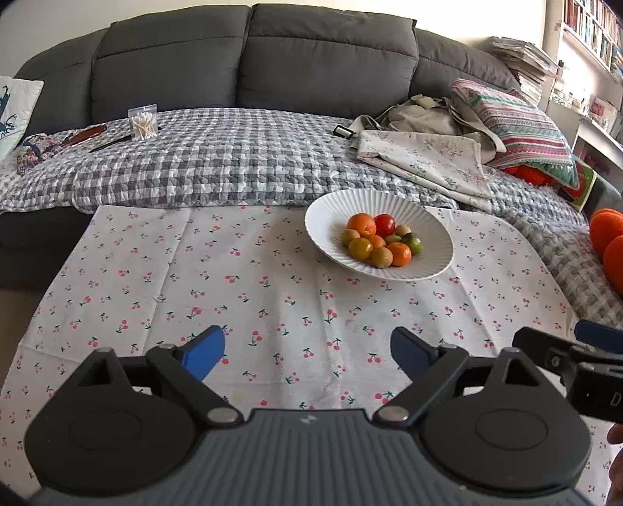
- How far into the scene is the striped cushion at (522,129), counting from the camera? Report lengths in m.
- The striped cushion at (522,129) sits about 0.566m away.
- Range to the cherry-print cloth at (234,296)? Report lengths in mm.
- 331mm, roughly.
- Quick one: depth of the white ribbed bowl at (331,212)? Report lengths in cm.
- I'd say 43.7cm.
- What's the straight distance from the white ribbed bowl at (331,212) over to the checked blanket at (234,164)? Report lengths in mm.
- It's about 192mm.
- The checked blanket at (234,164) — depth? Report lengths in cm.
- The checked blanket at (234,164) sits about 47.2cm away.
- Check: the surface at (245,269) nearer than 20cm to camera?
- nope
